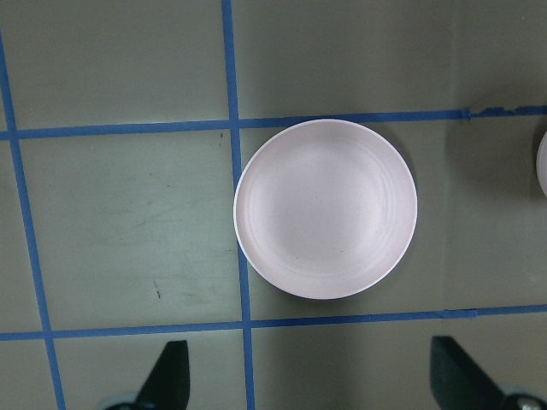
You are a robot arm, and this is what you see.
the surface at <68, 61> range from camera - 41.7 cm.
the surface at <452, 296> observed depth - 48.2 cm.
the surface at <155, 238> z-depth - 45.9 cm.
